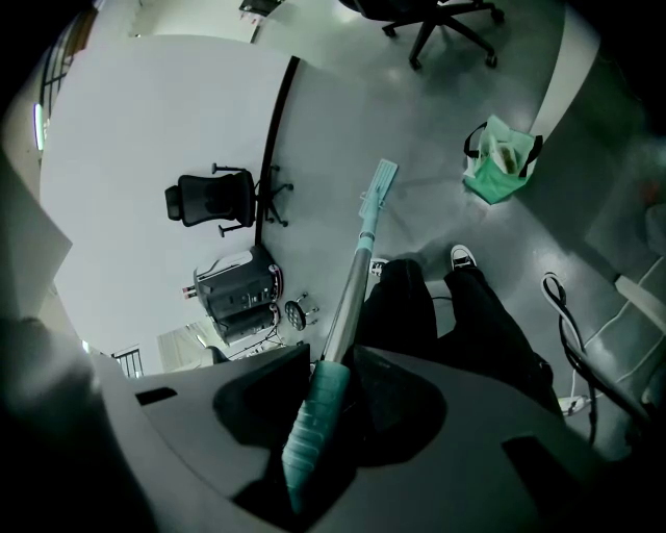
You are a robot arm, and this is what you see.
Which is more close to camera, pixel (321, 292) or pixel (238, 314)?
pixel (321, 292)
I want to know how far pixel (443, 309) is from the camera. Use meters.
0.72 m
Which of these two is further from the camera: pixel (273, 337), pixel (196, 213)?
pixel (273, 337)
Depth-wise, pixel (442, 325) or pixel (226, 292): which comes first?
pixel (442, 325)
Measure the straight-line distance from pixel (273, 337) to pixel (196, 213). Use meters.
2.42 m
